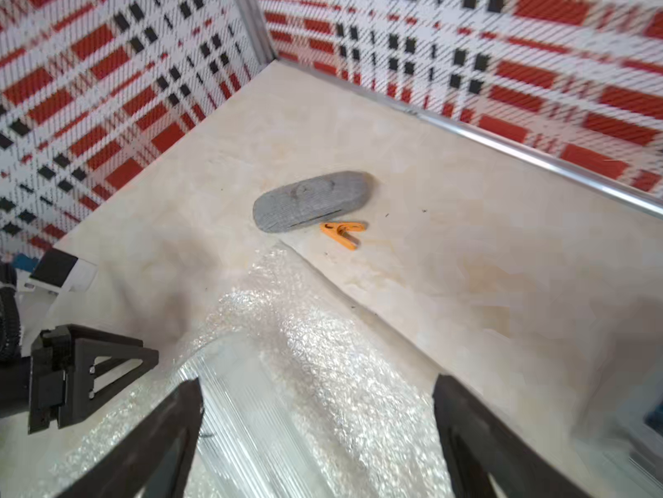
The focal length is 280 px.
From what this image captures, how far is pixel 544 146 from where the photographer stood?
40.3 centimetres

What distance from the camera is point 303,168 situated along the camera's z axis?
1.523 ft

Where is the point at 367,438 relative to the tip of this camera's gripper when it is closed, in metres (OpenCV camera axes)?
(0.040, 0.120, 0.178)

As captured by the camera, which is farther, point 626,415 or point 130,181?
point 130,181

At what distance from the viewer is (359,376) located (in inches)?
11.82

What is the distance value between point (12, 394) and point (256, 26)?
68.9 centimetres

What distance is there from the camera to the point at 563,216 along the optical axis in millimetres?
357

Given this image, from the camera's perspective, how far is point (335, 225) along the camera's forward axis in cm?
38.6

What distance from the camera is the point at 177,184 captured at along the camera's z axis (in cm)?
49.9

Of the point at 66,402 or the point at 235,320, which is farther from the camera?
the point at 235,320

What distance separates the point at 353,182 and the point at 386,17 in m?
0.242

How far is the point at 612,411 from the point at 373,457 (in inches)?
7.56

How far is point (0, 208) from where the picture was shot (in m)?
0.434

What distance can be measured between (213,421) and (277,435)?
75mm

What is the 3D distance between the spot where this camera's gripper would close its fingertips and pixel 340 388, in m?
0.220

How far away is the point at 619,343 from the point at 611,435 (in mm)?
95

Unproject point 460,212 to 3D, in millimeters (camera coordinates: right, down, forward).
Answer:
(168, -45, 379)

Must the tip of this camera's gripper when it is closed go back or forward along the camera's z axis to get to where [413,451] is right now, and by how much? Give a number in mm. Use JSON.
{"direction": "forward", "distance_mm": 169}

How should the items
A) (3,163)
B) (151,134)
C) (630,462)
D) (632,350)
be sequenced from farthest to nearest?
(151,134) > (3,163) > (632,350) > (630,462)

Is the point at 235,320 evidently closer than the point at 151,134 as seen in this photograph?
Yes

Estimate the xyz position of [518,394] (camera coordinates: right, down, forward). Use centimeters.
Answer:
(17.3, 12.6, 27.6)

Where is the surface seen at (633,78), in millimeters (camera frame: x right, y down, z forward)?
(306, -162, 306)

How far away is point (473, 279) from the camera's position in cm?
33.3

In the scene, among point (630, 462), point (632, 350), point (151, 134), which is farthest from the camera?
point (151, 134)

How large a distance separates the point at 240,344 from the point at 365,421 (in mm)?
162

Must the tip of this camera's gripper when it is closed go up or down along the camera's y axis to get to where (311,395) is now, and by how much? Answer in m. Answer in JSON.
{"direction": "down", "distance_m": 0.095}

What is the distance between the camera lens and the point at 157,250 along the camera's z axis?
42.8 cm
